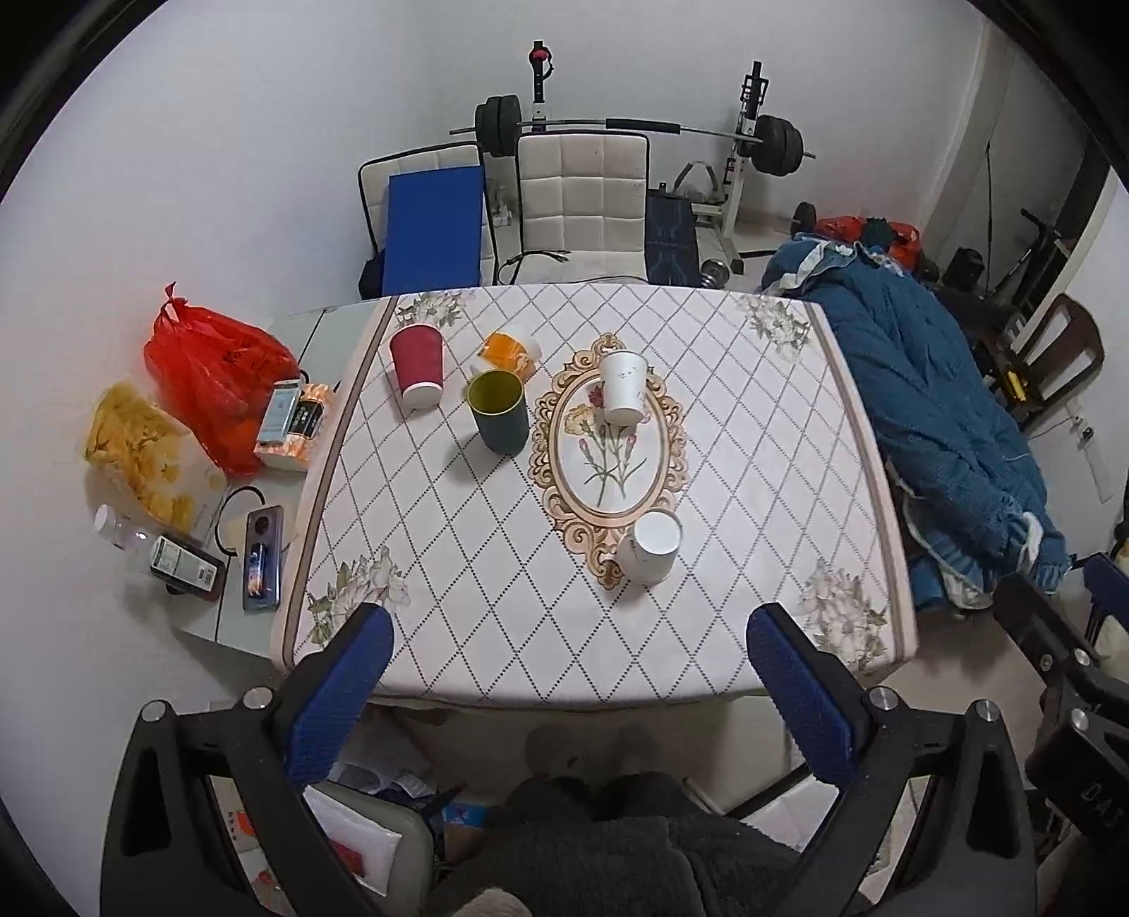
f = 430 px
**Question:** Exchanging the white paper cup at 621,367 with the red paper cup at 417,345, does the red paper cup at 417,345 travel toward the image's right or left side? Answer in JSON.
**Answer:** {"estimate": "right"}

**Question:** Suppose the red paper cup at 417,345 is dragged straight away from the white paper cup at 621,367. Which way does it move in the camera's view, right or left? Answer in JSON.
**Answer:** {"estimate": "left"}

